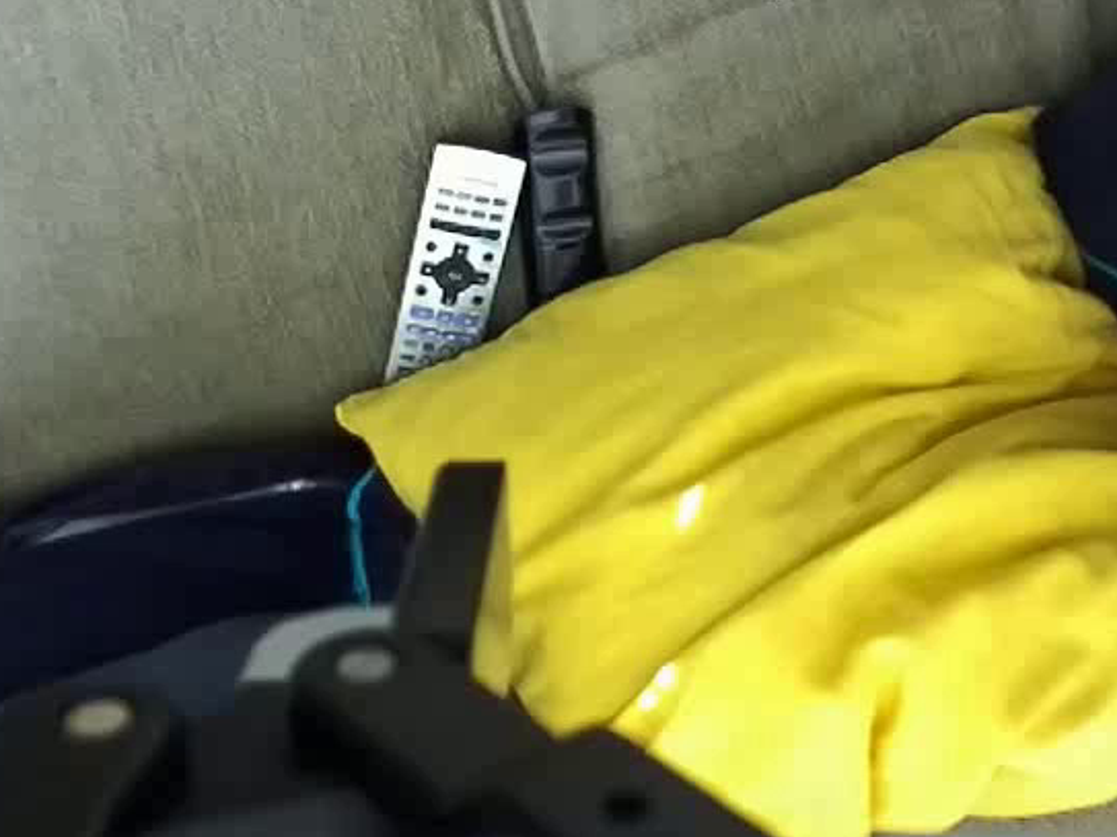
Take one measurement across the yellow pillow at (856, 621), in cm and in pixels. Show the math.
Physical span ≈ 32.3 cm
Opposite edges: (694, 247), (946, 828)
Span in the image = sqrt((946 - 694)^2 + (828 - 247)^2) = 633 px
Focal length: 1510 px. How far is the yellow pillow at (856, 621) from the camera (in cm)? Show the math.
Depth = focal length * physical span / span in the image = 1510 * 32.3 / 633 = 77.1 cm
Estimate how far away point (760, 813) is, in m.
0.706
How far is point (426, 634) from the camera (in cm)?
12.3
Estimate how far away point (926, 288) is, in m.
0.774
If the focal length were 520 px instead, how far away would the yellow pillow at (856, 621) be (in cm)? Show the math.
Depth = focal length * physical span / span in the image = 520 * 32.3 / 633 = 26.5 cm
